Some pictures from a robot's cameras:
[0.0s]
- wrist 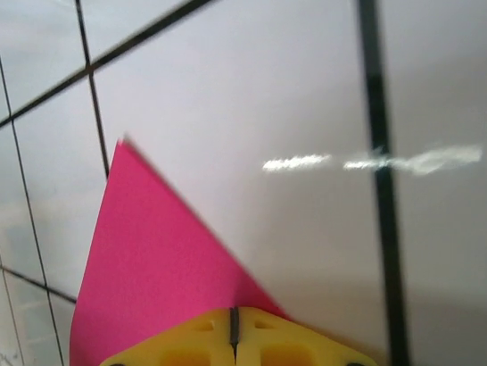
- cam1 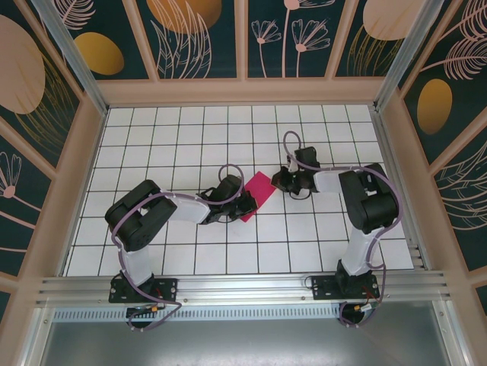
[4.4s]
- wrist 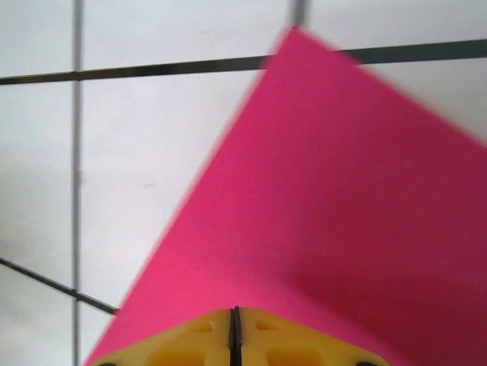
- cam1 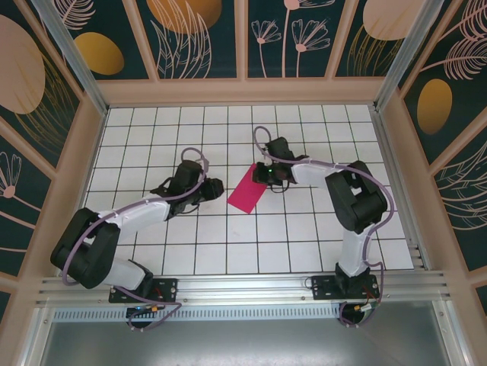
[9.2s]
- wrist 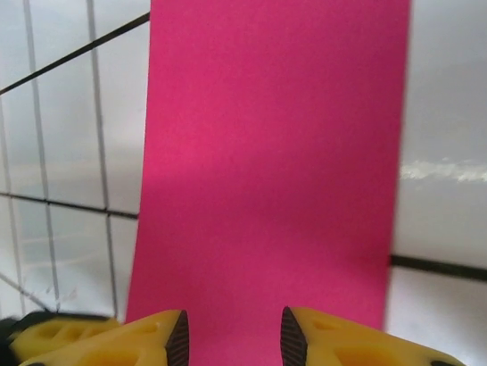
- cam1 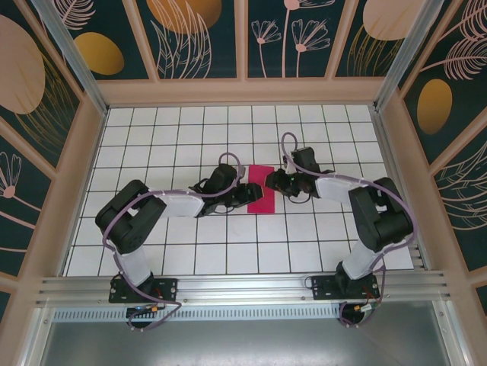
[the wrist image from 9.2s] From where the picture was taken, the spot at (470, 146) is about 9.1 cm away.
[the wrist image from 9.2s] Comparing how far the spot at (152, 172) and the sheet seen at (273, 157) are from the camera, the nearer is the sheet seen at (273, 157).
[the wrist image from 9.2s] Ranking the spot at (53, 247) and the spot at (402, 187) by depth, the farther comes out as the spot at (53, 247).
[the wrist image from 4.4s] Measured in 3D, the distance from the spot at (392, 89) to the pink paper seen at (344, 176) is 2.4 cm.
